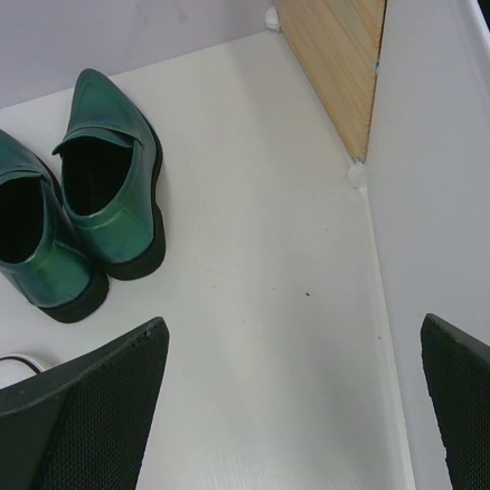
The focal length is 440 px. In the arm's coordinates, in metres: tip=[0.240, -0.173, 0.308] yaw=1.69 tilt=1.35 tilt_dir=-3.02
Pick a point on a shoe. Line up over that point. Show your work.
Shoe: at (19, 224)
Going straight down, the gripper lands at: (307, 432)
Error right in the picture: about -0.295 m
Error up in the picture: about 0.199 m
Picture right, in the arm's axes = (cos(yaw), sin(yaw)) = (cos(1.69), sin(1.69)) = (-0.119, 0.993)
Picture up, in the arm's axes = (-sin(yaw), cos(yaw)) = (-0.993, -0.119)
Move = error right * picture right + error up * picture up = -0.295 * (-0.119, 0.993) + 0.199 * (-0.993, -0.119) = (-0.163, -0.317) m
Target = tip + move = (0.240, -0.173) + (-0.163, -0.317) = (0.077, -0.490) m
Length of the move = sqrt((-0.163)^2 + (-0.317)^2) = 0.356 m
Lined up to begin with (within 0.02 m)? 0.356 >= 0.02, so no
